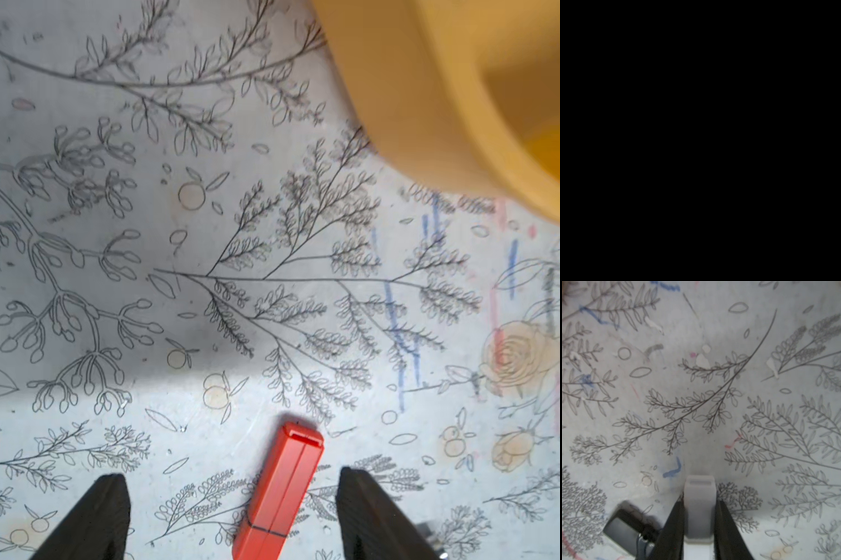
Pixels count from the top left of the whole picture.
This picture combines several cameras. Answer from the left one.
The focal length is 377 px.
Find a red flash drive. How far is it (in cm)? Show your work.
Position in the image: (276, 500)
Edges: (255, 486), (301, 504)
Apparent size = sqrt((301 - 255)**2 + (504 - 486)**2) = 49 px
True size ~ 1.9 cm
Depth = focal length * true size / apparent size = 377 * 1.9 / 49 = 14.6 cm
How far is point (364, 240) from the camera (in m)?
0.14
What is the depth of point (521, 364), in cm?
15.1
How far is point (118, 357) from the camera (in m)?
0.13
